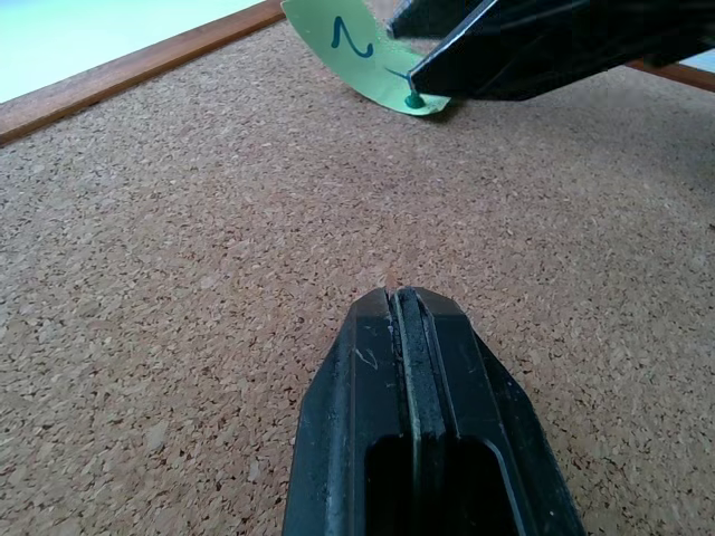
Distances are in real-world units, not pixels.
distance the point at (572,399) and the point at (247,423)
Answer:
74 millimetres
how far behind the point at (247,423), depth-wise, is the point at (628,149)?
Answer:
83 millimetres
please estimate depth for the point at (657,345)
Answer:
114 millimetres
Could you check if the point at (265,356) is closer to the camera than 59 millimetres? Reply YES or NO.
Answer:
NO
Tell me how far into the scene the point at (572,399) sits, measured from the camera.
Answer:
102 millimetres
What depth would a depth sensor at the camera report for the point at (121,308)?
Answer:
107 millimetres
How far is the point at (85,348) from me, looking through this camera?
Answer:
99 millimetres
Report the point-to-point distance between the point at (657,345) and the point at (628,149).
Answer:
97 millimetres
